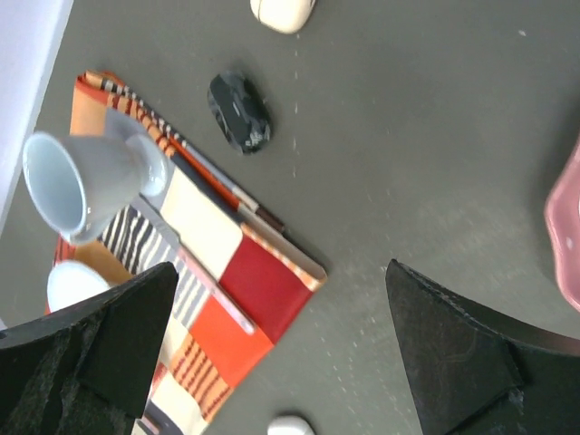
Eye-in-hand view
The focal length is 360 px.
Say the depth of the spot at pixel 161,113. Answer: Roughly 13.4 inches from the viewpoint.
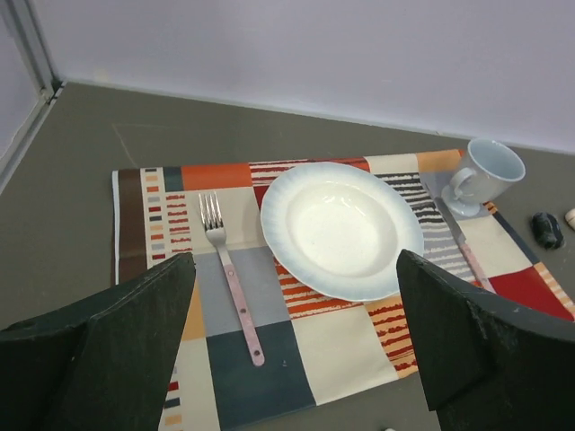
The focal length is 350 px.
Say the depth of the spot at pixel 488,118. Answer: Roughly 27.1 inches from the viewpoint.
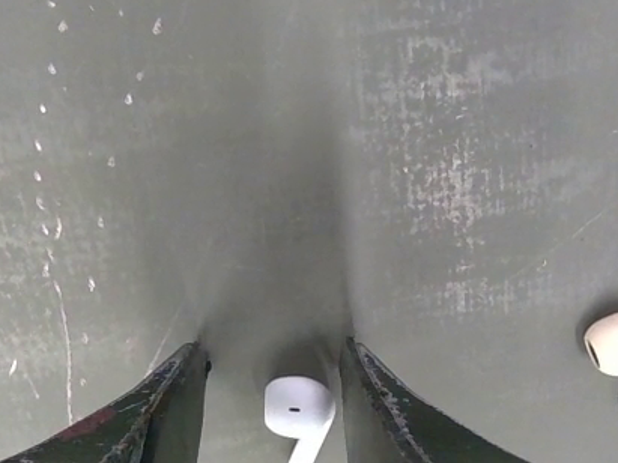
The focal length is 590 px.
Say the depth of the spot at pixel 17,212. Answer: Roughly 5.4 inches from the viewpoint.
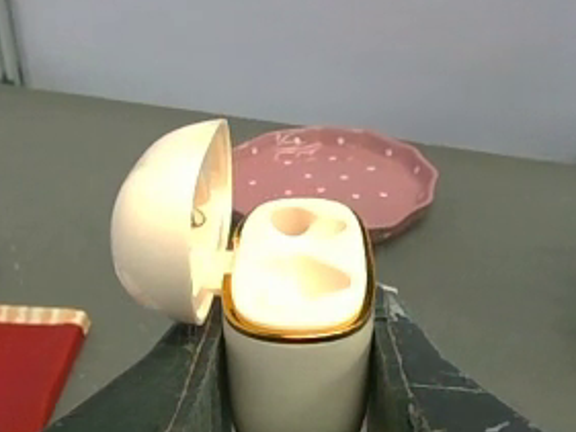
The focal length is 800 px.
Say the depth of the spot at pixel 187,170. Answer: Roughly 4.5 inches from the viewpoint.
